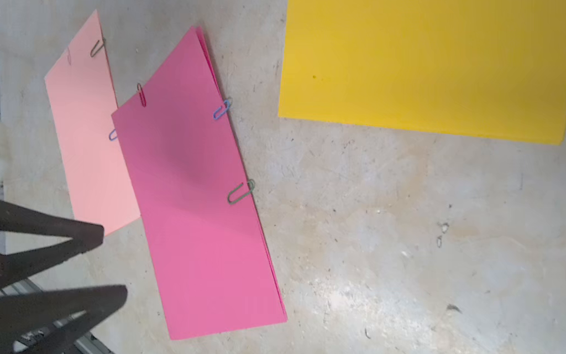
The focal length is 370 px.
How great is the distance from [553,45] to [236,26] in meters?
0.18

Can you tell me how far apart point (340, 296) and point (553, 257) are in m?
0.11

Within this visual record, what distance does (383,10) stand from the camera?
18.6 cm

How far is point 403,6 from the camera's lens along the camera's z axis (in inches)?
7.06

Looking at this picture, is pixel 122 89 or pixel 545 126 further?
pixel 122 89

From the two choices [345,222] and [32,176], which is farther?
[32,176]

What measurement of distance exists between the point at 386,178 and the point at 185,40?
0.618ft

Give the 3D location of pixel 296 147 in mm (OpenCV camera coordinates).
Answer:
(8, -17, 228)

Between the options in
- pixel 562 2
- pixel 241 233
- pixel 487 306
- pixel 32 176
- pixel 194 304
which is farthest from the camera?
pixel 32 176

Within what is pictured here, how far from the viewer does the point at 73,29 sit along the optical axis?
40.8 cm

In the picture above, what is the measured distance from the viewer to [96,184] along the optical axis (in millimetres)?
398

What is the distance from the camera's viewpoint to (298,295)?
9.32 inches

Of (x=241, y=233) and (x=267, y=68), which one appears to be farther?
(x=241, y=233)

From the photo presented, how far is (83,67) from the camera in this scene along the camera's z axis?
15.62 inches

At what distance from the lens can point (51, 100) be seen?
457mm

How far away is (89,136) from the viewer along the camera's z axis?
1.310 ft

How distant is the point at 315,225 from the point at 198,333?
15.1cm

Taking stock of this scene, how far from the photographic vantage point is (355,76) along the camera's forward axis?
0.653 ft

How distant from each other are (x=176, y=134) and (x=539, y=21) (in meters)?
0.25

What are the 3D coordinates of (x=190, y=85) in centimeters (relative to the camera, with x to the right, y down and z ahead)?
(-7.2, -6.6, 28.8)

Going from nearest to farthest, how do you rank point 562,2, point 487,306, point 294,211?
point 562,2, point 487,306, point 294,211

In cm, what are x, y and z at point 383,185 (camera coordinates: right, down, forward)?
(5.3, 0.4, 19.4)

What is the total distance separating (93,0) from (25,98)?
0.22 m
